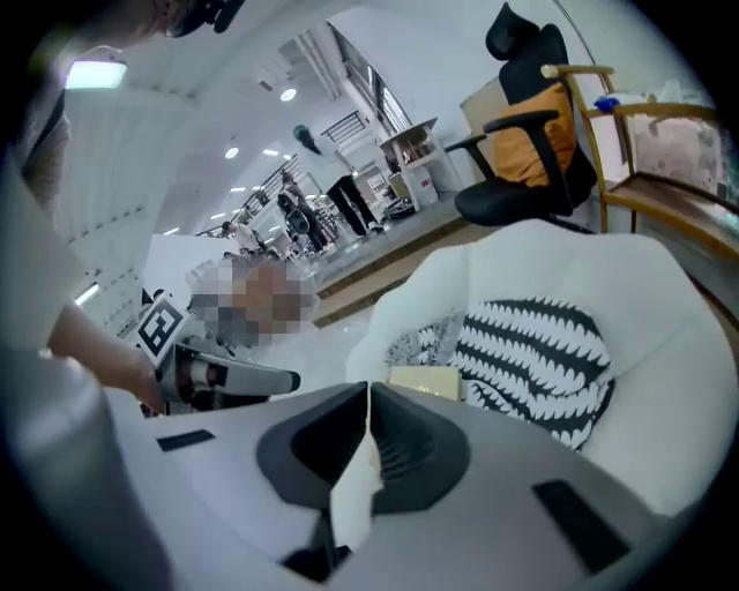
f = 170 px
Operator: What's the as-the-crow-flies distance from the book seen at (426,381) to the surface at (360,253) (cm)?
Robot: 167.9 cm
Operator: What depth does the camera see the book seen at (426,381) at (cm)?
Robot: 33.2 cm
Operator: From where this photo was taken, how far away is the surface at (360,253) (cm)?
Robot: 185.6 cm
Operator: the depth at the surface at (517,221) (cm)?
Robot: 44.4 cm
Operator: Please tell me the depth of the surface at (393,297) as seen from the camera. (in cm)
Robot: 59.5 cm
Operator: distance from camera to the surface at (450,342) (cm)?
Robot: 41.2 cm
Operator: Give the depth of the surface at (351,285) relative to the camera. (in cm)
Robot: 163.7 cm
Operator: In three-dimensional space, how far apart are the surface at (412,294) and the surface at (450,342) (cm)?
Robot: 18.8 cm
